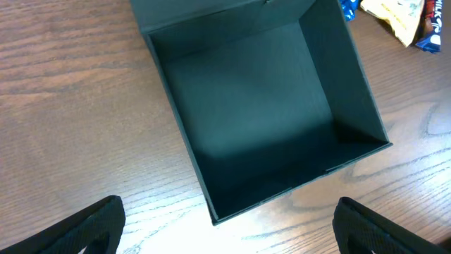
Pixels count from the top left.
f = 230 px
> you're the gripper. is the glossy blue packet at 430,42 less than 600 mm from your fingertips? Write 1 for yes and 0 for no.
1
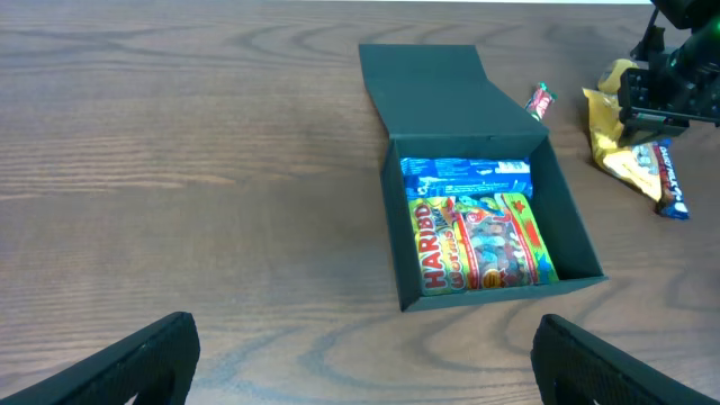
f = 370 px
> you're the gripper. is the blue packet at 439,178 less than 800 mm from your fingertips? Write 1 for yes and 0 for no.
1
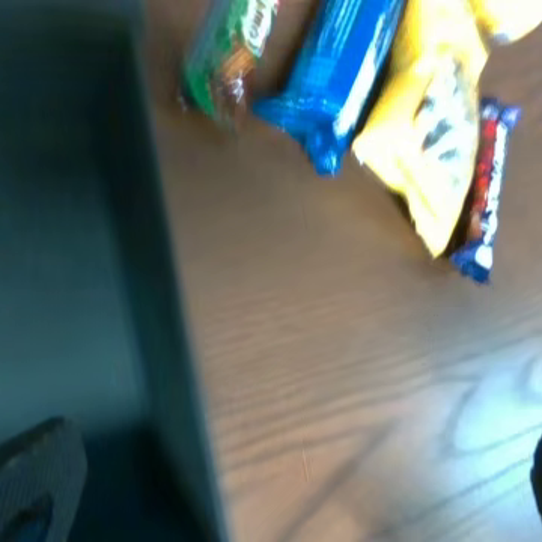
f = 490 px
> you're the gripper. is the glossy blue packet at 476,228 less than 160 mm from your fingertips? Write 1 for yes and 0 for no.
0
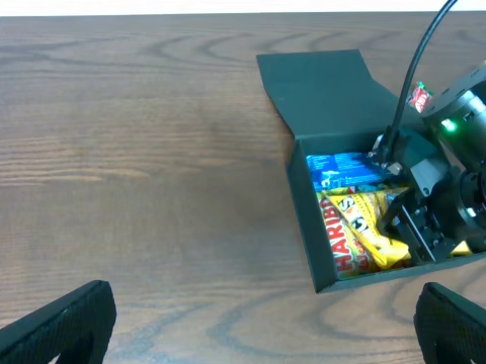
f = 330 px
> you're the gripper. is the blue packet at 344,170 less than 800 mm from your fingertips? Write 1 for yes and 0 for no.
1
